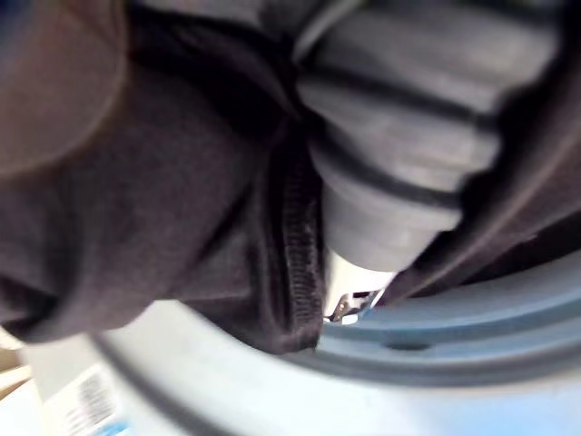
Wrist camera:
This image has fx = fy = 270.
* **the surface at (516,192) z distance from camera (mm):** 61
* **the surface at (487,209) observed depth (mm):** 65
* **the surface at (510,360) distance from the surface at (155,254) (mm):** 148
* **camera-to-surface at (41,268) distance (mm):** 71
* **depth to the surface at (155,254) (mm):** 76
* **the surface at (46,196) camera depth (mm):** 63
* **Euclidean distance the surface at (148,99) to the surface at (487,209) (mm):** 87
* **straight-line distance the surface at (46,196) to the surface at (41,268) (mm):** 21
